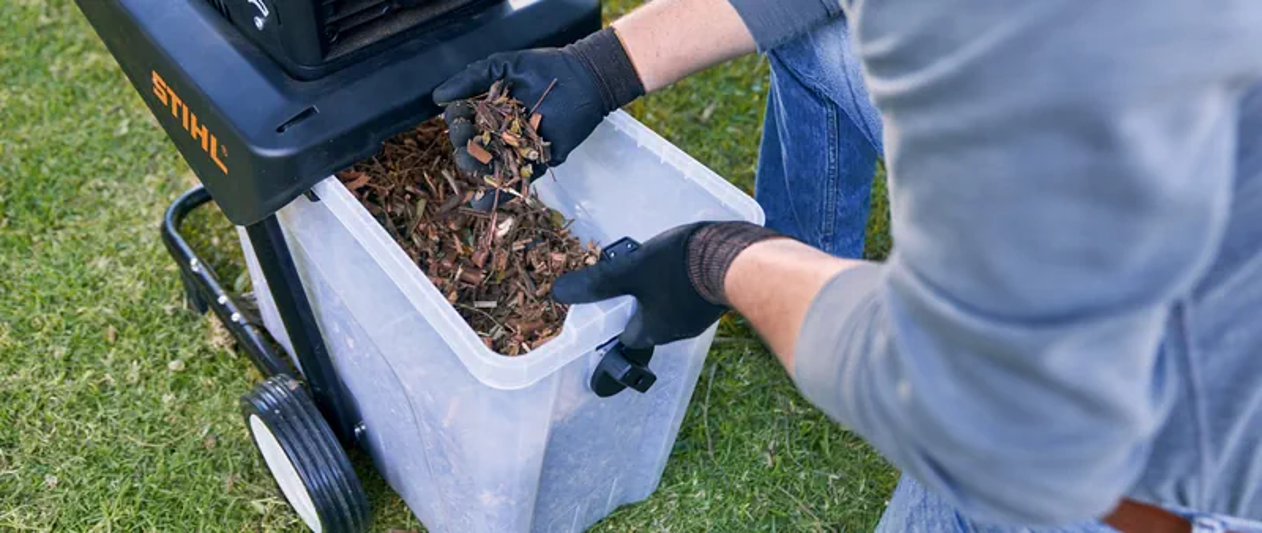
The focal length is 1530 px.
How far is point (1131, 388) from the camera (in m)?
1.15
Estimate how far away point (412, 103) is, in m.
1.62
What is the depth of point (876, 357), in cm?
123.9
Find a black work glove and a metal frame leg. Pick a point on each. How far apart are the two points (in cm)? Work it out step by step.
Black work glove: at (668, 279), depth ≈ 150.5 cm
Metal frame leg: at (302, 325), depth ≈ 180.0 cm
Difference across the image ≈ 42.6 cm
Depth difference = 180.0 - 150.5 = 29.5 cm
Distance = √(difference across the image² + depth difference²) = √(42.6² + 29.5²) = 51.8 cm
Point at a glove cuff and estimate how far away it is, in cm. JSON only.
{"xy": [720, 254], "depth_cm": 145.6}
